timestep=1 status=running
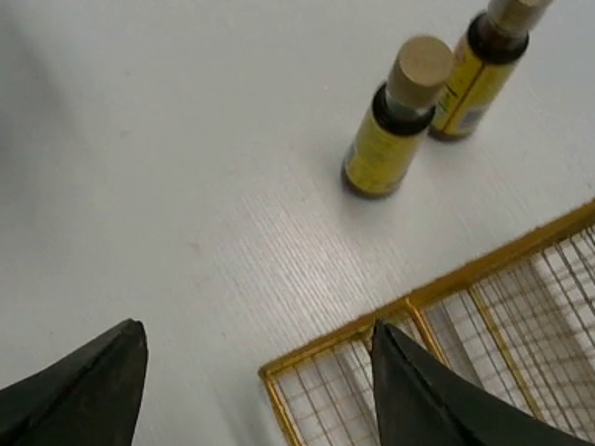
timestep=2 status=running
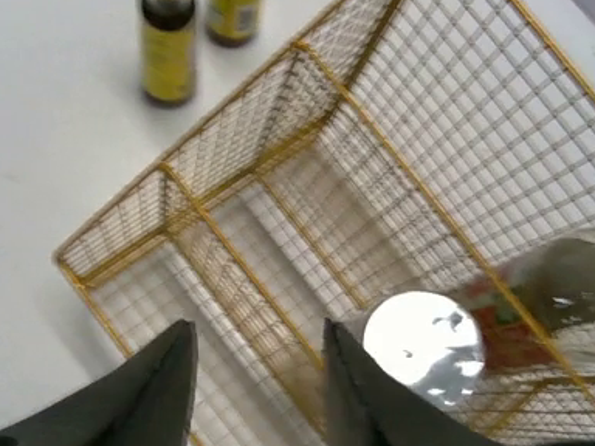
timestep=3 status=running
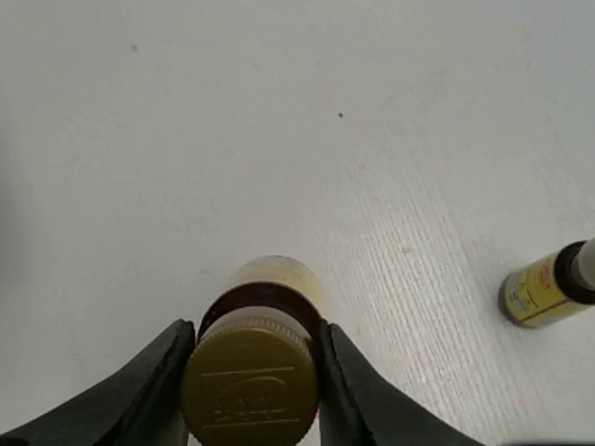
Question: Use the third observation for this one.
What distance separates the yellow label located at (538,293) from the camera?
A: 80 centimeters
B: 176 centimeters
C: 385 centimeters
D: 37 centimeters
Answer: D

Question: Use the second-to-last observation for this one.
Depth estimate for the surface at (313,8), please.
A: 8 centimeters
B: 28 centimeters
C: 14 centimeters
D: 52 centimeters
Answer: D

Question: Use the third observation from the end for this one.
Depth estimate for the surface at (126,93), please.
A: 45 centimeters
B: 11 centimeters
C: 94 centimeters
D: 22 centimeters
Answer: A

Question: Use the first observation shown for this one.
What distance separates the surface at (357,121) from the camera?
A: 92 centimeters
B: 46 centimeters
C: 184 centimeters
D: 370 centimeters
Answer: B

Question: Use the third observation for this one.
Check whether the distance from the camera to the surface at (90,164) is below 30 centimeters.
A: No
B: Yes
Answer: A

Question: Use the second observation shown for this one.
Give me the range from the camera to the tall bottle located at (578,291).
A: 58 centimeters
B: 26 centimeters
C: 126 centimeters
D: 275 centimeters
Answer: B

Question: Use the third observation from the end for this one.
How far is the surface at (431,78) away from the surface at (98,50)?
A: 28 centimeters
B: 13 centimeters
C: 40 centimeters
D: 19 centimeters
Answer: A

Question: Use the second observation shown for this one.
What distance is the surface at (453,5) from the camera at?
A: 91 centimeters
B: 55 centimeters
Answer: B

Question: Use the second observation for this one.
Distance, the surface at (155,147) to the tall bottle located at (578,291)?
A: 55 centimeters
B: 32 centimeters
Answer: B

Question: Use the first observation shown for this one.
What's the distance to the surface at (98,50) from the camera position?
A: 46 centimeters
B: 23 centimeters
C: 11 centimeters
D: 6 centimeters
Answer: A

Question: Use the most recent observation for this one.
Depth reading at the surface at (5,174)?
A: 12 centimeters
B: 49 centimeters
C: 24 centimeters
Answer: B

